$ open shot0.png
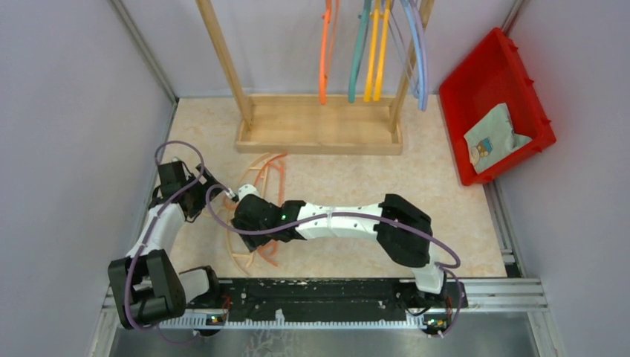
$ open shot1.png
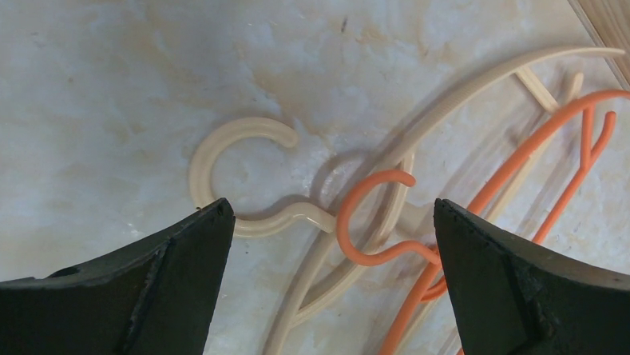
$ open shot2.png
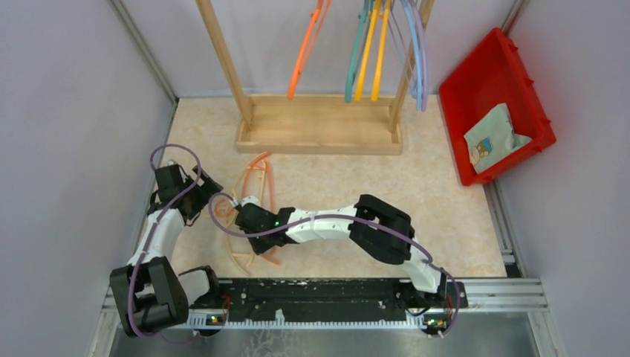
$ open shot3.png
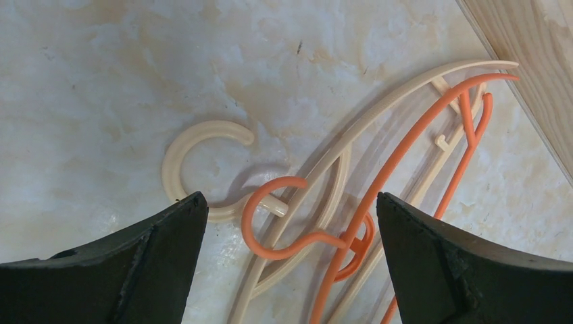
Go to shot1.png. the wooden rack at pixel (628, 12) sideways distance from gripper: Right 191 millimeters.
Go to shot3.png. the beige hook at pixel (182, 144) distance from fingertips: 77 millimeters.
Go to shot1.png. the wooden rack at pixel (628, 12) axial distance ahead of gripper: 136 millimeters.
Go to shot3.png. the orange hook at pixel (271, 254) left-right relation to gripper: Left.
